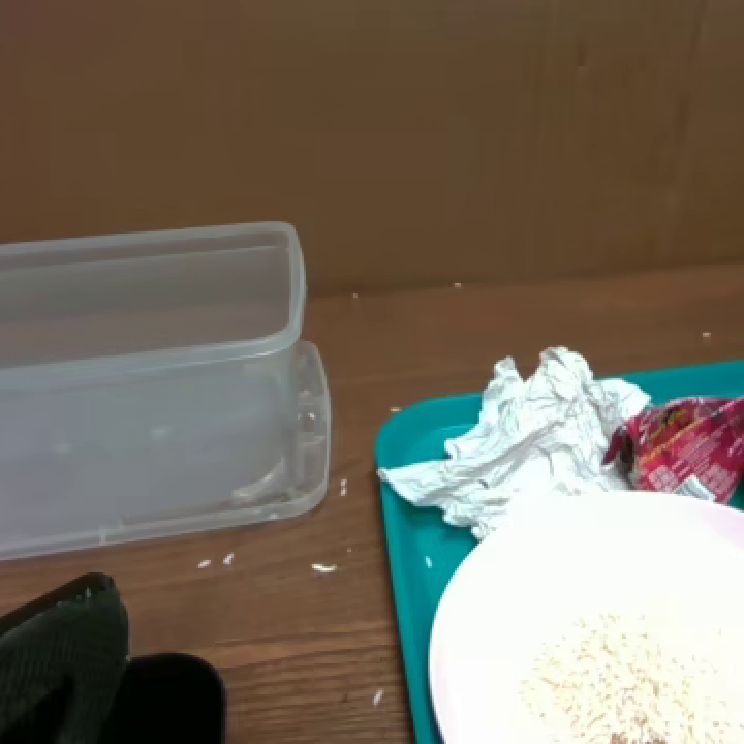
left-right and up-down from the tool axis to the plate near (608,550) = right: 7.8 centimeters; down: 14.7 centimeters
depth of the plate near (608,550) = 32.4 centimeters
